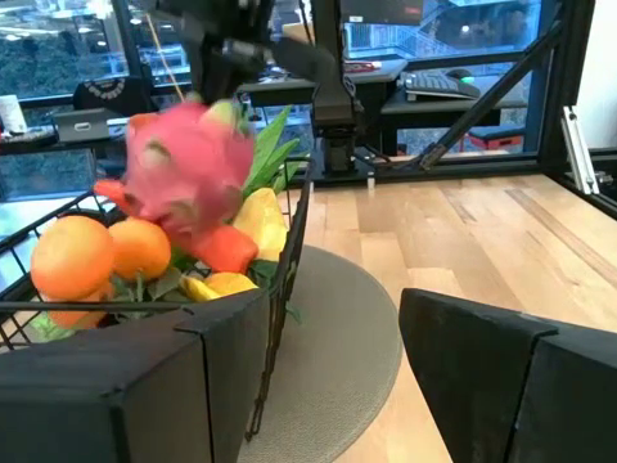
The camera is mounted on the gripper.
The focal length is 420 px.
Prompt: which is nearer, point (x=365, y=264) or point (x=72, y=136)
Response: point (x=365, y=264)

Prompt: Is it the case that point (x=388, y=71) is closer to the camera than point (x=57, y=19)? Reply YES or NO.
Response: YES.

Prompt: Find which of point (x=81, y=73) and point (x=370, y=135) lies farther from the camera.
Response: point (x=81, y=73)

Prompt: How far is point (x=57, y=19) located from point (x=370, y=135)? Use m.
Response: 3.28

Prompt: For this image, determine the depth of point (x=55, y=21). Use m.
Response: 3.22

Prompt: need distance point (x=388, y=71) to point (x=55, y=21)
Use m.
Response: 3.21

